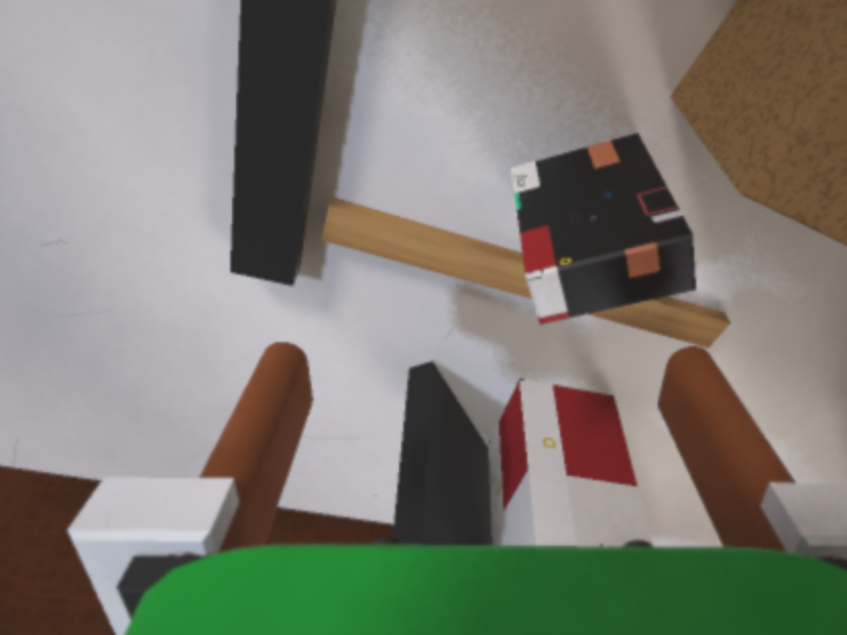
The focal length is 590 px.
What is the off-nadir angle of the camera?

41 deg

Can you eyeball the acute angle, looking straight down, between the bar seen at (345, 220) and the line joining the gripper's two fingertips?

18 deg

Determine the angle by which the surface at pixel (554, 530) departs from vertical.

0 deg

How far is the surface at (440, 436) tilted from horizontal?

90 deg

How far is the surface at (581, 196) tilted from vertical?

0 deg

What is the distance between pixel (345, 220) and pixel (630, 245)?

94 mm

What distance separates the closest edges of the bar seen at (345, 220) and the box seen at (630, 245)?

15 mm

